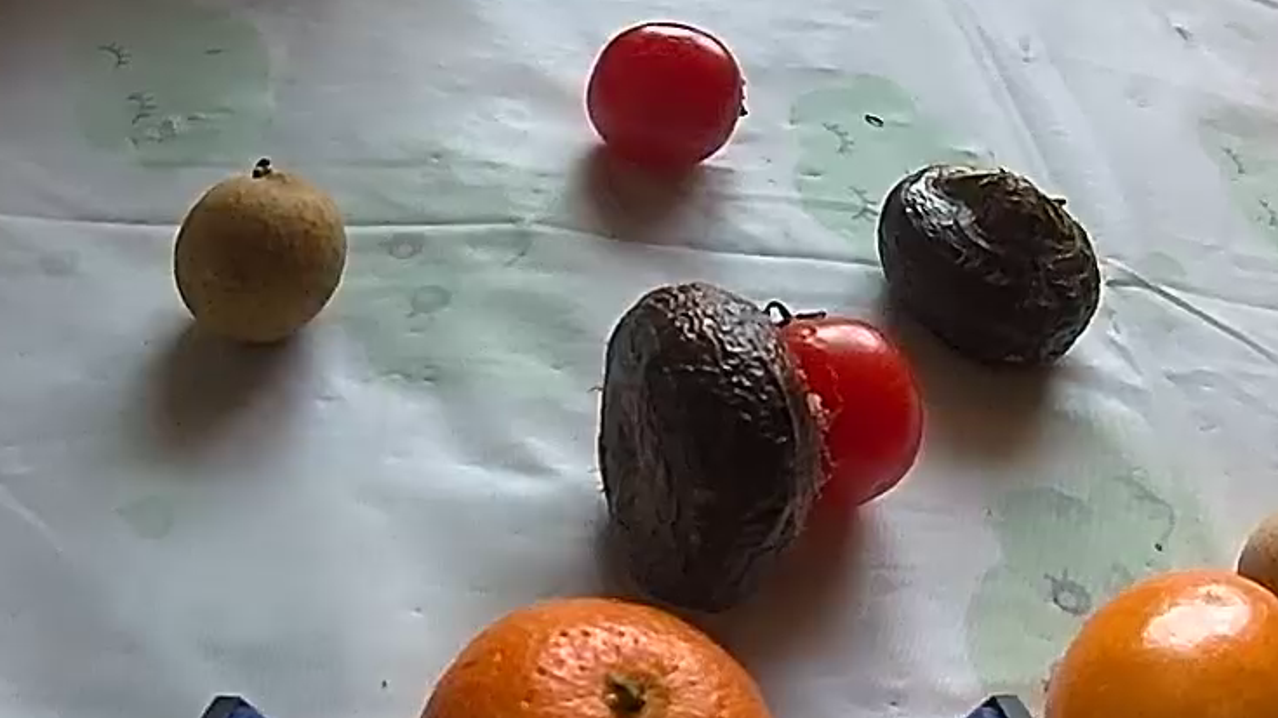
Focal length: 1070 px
<question>In image pixel coordinates, with x growing rightward, does the glossy red tomato seen at (663, 84) have a smaller x value than the smooth orange seen at (1184, 711)?</question>
<answer>Yes.</answer>
<question>Turn this picture upside down. Is the smooth orange seen at (1184, 711) then on the right or left of the glossy red tomato seen at (663, 84)?</question>
<answer>Left.</answer>
<question>Taking the top-left corner as the origin, which would have the maximum y pixel coordinate, the smooth orange seen at (1184, 711) or the glossy red tomato seen at (663, 84)?</question>
<answer>The smooth orange.</answer>
<question>In a depth map where nearer surfaces are rendered brighter, which of the glossy red tomato seen at (663, 84) or the smooth orange seen at (1184, 711) would appear darker?</question>
<answer>The glossy red tomato.</answer>
